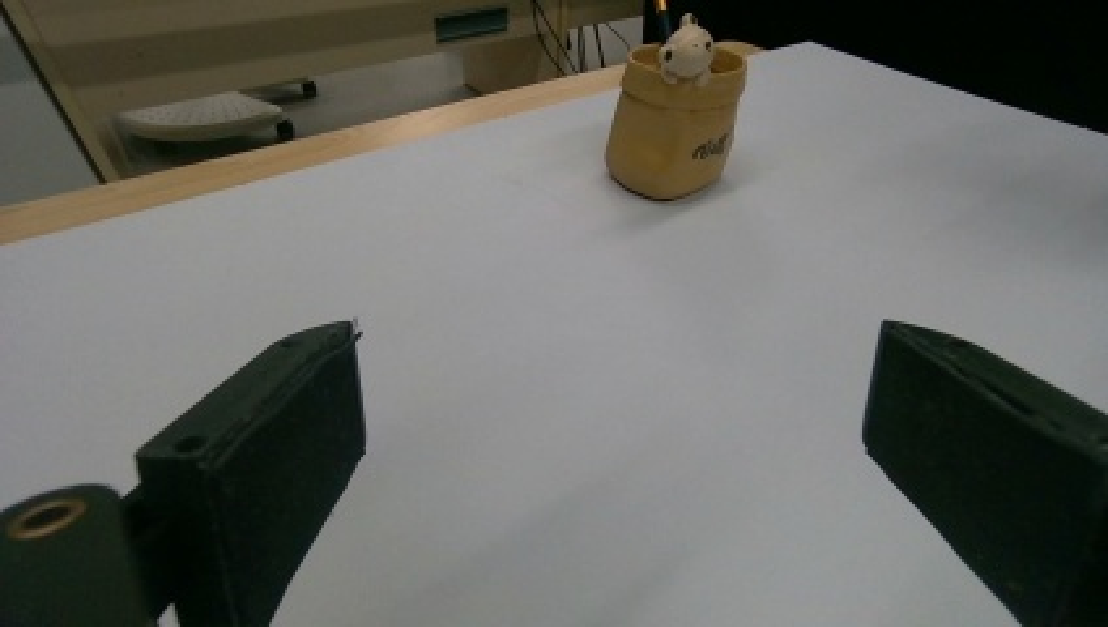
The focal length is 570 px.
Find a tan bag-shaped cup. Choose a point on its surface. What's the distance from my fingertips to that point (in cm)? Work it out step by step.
Where the fingertips would meet: pixel (602, 350), depth ≈ 11.4 cm
Tan bag-shaped cup: pixel (670, 137), depth ≈ 33.8 cm
Forward = object depth - fingertip depth = 33.8 - 11.4 = 22.4 cm
Right of the fingertips ≈ 5.9 cm
Down from the fingertips ≈ -11.3 cm
Distance = √(forward² + right² + down²) = √(22.4² + 5.9² + (-11.3)²) = 25.8 cm
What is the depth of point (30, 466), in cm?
21.1
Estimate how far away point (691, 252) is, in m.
0.323
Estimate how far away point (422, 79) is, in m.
2.182
